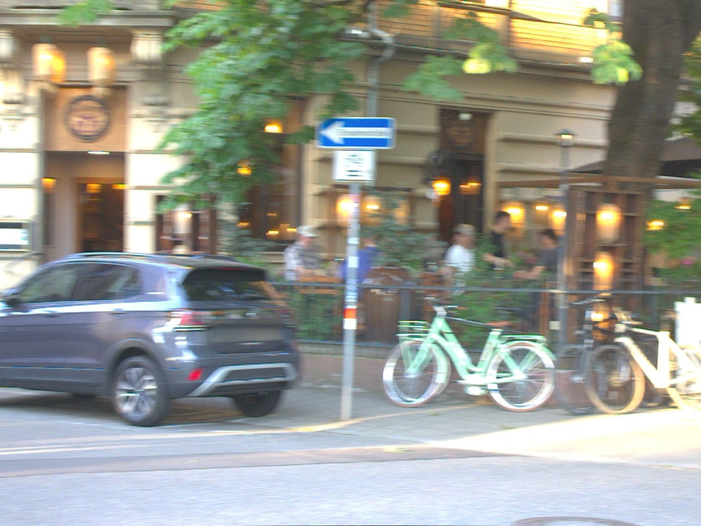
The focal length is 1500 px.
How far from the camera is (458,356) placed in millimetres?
15510

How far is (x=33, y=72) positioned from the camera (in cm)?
2014

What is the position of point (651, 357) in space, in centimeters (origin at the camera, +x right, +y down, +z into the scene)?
(303, 95, 1511)

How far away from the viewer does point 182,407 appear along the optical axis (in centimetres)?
1366

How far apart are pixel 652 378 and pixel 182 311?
15.9 ft

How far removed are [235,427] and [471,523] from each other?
5.52 metres

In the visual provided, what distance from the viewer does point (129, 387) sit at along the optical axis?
13.8 metres

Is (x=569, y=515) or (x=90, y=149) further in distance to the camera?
(x=90, y=149)

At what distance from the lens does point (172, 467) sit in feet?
35.6

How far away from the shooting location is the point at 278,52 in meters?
15.0

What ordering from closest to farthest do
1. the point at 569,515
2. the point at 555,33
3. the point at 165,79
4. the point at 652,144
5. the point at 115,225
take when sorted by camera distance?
the point at 569,515 < the point at 652,144 < the point at 165,79 < the point at 555,33 < the point at 115,225

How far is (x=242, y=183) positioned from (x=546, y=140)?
7290mm

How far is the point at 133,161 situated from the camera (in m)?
22.5

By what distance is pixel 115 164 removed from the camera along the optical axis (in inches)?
884

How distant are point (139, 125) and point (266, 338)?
7.43 m

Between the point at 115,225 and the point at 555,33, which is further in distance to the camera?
the point at 115,225

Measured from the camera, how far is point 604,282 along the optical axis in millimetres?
15259

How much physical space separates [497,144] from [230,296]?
10.6 metres

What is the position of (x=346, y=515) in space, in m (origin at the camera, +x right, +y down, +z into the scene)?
(-0.02, 1.51, 9.07)

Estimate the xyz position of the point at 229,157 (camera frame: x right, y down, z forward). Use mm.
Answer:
(-1202, -1044, 14896)

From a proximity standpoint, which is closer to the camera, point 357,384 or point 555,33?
point 357,384

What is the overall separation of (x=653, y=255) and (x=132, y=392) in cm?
757

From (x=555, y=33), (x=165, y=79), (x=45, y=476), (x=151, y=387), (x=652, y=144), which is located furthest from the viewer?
(x=555, y=33)
